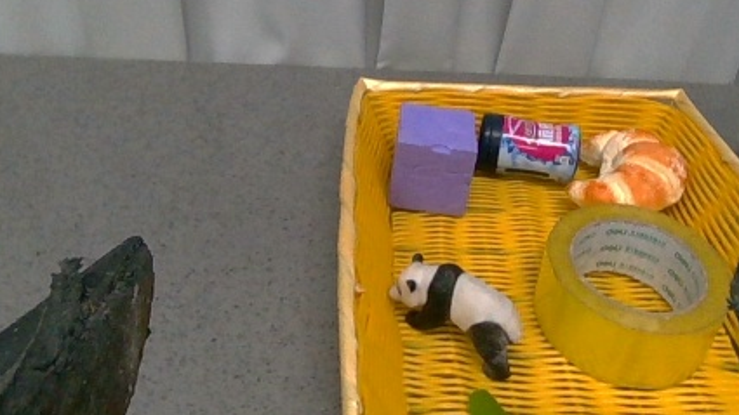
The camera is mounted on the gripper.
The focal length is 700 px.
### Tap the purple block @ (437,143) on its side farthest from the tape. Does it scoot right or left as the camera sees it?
right

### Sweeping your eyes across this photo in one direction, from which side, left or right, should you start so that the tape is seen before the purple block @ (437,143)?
right

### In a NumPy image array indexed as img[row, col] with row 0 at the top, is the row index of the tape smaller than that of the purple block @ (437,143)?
no

